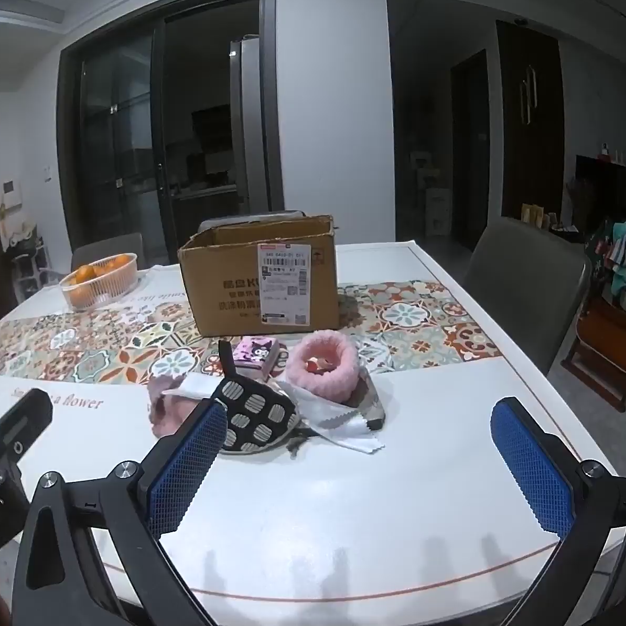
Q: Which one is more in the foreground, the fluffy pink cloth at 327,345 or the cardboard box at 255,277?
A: The fluffy pink cloth sits closer.
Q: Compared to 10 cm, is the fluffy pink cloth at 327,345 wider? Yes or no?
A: no
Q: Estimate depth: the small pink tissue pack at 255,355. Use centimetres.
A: 38.6 cm.
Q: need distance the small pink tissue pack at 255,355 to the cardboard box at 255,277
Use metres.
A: That's roughly 0.114 m.
